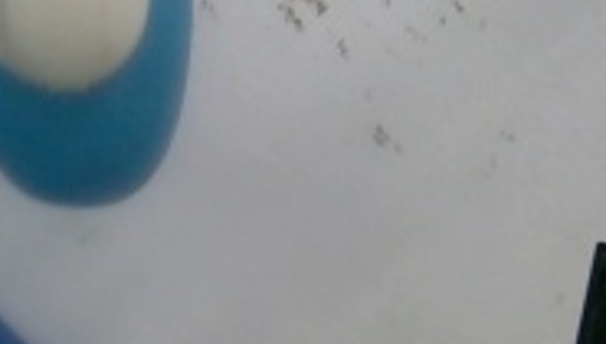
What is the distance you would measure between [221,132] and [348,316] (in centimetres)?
11.0

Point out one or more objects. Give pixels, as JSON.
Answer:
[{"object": "blue bottle", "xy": [70, 14]}]

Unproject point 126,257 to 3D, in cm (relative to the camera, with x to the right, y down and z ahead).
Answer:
(-8.3, 4.0, 32.4)

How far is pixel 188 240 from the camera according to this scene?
1.083 feet

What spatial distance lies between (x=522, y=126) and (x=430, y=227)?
6.2 centimetres

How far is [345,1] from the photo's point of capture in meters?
0.33

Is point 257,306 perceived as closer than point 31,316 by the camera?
No

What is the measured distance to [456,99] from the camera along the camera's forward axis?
1.140ft

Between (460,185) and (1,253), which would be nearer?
(1,253)

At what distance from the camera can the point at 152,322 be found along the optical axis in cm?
33.3

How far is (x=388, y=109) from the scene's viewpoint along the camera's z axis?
1.119 ft

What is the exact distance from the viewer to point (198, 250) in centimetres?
33.2

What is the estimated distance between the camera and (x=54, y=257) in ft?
1.04

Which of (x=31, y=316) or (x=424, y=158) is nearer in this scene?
(x=31, y=316)

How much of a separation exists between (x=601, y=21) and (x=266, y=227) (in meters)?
0.17

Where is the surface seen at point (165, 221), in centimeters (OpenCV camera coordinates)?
(-6.4, 2.3, 32.6)

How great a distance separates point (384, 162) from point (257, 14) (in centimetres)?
9.0

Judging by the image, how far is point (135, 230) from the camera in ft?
1.06
